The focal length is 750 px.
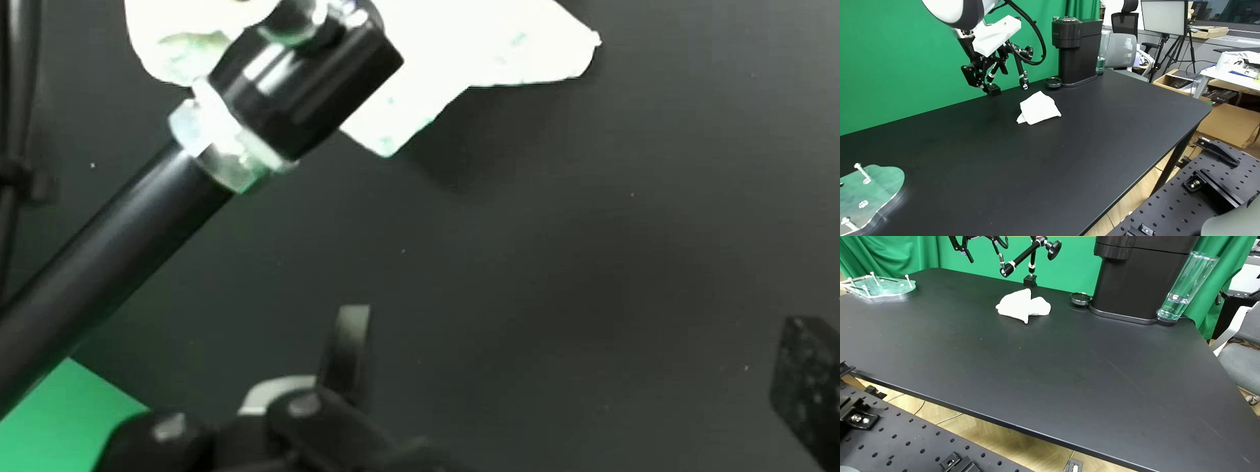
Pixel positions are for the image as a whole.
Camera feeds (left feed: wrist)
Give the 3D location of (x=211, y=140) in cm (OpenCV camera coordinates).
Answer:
(-4.7, -2.2, 17.4)

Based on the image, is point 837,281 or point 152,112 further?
point 152,112

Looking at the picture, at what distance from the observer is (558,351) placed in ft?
1.12

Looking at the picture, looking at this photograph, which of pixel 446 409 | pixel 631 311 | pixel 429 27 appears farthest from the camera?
pixel 446 409

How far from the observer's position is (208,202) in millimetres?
184

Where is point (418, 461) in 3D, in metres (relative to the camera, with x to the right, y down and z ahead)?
(0.000, 0.029, 0.095)

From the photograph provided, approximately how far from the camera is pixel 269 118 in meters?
0.17

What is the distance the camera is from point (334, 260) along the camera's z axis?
0.37 m

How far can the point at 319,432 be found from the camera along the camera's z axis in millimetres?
108

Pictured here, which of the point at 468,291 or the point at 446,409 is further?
the point at 446,409

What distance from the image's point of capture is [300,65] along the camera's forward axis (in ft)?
0.54

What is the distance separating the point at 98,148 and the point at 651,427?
30.7 cm

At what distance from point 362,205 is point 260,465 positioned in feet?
0.81

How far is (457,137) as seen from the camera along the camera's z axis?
0.33m

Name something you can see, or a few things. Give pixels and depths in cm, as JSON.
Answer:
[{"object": "stand", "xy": [117, 233], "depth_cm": 18.3}]

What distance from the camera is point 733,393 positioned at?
1.052ft

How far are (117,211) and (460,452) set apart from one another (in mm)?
246

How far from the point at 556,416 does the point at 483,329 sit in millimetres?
55
